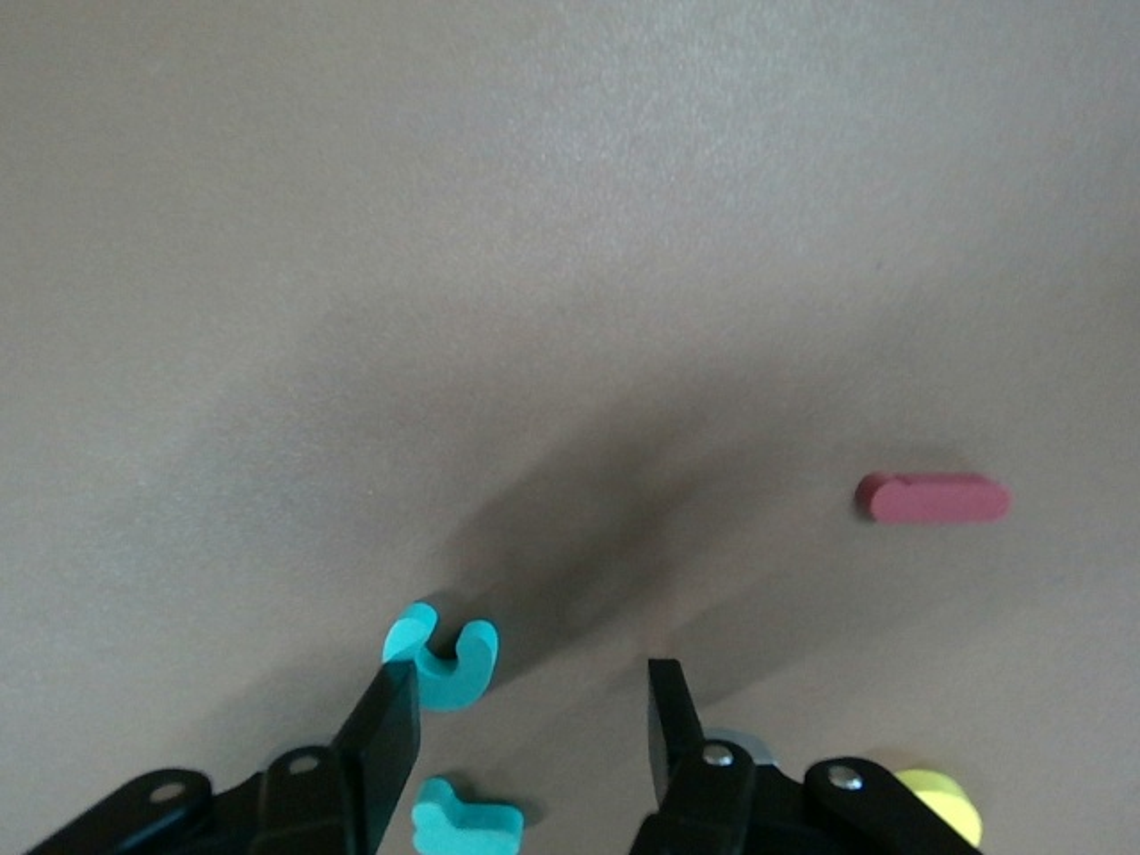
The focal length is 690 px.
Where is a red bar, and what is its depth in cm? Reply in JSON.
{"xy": [930, 501], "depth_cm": 14.2}
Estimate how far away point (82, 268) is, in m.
0.143
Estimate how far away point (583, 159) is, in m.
0.136
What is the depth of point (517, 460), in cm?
15.0
